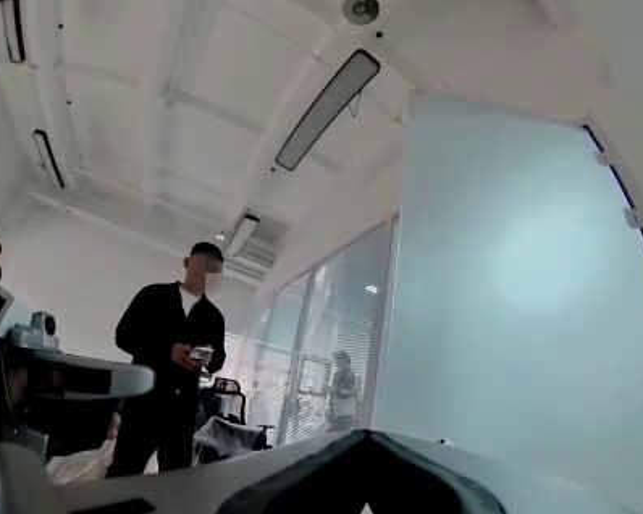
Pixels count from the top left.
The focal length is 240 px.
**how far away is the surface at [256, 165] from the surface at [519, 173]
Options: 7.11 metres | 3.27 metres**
3.27 metres

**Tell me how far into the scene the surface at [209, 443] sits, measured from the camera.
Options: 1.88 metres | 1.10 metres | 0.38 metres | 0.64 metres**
1.10 metres

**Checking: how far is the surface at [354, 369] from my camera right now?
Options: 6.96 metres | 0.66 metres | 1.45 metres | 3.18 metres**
1.45 metres

